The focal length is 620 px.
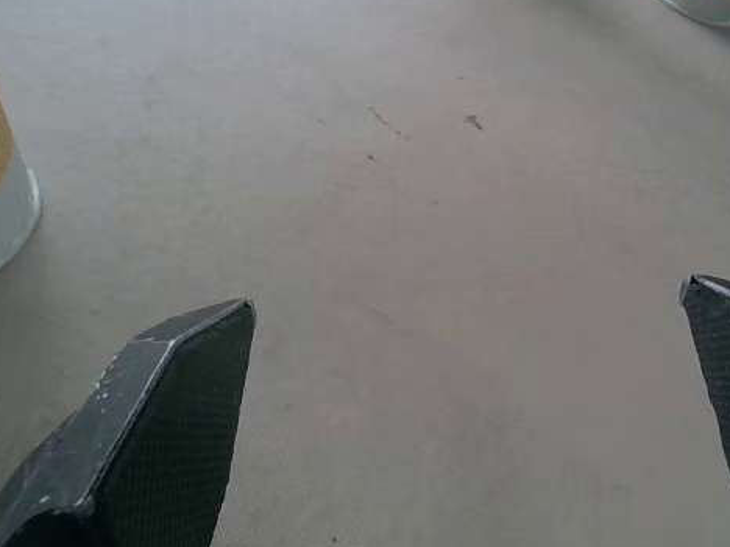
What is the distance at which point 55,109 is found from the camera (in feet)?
0.579

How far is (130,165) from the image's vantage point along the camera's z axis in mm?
170

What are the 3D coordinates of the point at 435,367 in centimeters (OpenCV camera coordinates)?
(1.8, 2.3, 15.2)

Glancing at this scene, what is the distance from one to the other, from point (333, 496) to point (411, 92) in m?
0.157

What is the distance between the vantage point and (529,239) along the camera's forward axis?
0.634 ft

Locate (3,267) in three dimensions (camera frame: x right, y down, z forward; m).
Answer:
(-0.079, -0.001, 0.141)

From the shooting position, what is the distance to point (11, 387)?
12.4cm

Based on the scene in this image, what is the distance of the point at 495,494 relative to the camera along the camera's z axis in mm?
133

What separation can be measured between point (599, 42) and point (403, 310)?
230 millimetres

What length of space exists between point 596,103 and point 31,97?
0.710ft

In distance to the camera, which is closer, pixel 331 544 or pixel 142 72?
pixel 331 544

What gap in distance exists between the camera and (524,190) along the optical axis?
21.0 centimetres

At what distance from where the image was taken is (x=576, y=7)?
1.113 ft

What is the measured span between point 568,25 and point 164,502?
1.052 ft

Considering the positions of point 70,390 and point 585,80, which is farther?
point 585,80

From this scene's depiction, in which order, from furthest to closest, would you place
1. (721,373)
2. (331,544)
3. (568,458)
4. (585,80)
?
(585,80)
(568,458)
(331,544)
(721,373)

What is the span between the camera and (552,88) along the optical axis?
266 mm

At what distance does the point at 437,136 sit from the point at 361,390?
11.0 centimetres

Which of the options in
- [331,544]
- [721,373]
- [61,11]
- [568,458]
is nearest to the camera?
[721,373]

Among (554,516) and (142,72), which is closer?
(554,516)

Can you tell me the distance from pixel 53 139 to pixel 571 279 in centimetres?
15.1

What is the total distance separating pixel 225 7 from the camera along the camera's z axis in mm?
237

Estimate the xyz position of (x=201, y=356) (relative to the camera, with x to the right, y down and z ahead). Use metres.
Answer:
(-0.021, 0.011, 0.082)
